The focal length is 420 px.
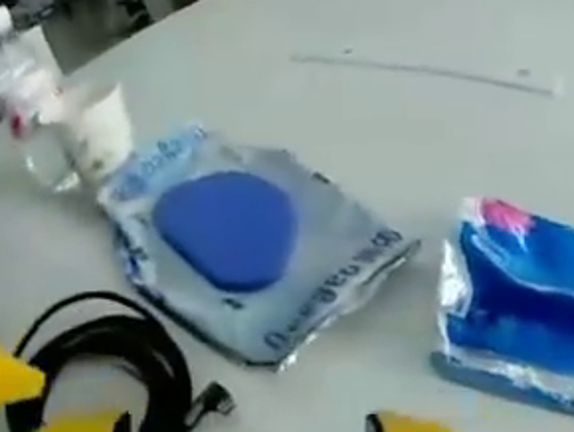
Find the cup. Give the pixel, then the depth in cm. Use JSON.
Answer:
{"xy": [101, 129], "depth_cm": 27.7}

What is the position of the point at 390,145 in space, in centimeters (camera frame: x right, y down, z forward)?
(7.9, -5.3, 30.2)

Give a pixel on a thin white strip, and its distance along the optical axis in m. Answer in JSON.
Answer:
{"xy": [432, 70], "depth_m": 0.390}

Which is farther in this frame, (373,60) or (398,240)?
(373,60)

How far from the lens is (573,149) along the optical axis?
26.6 cm

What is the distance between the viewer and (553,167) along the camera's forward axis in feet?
0.836

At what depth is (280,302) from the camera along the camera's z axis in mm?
204

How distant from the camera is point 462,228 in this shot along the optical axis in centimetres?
18.2

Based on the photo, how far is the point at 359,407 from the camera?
164 millimetres

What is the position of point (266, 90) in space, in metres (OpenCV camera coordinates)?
(-0.019, -0.129, 0.413)

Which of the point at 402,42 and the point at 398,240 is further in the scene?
the point at 402,42

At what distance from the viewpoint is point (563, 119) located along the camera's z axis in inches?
11.65

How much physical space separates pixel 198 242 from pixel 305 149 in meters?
0.119

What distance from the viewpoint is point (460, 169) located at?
0.269 meters

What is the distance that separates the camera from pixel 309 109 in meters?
0.364

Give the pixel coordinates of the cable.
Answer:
(129, 335)

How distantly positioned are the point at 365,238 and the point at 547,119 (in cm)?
22.2

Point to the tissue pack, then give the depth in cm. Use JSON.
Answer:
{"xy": [565, 312], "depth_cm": 15.8}

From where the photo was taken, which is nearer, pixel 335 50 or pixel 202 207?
pixel 202 207

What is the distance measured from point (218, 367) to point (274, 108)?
25.6 centimetres

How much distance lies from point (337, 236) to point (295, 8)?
0.565 meters
